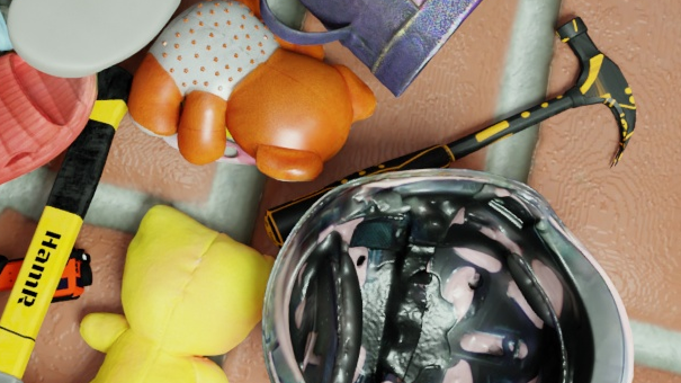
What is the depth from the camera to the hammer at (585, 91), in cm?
84.7
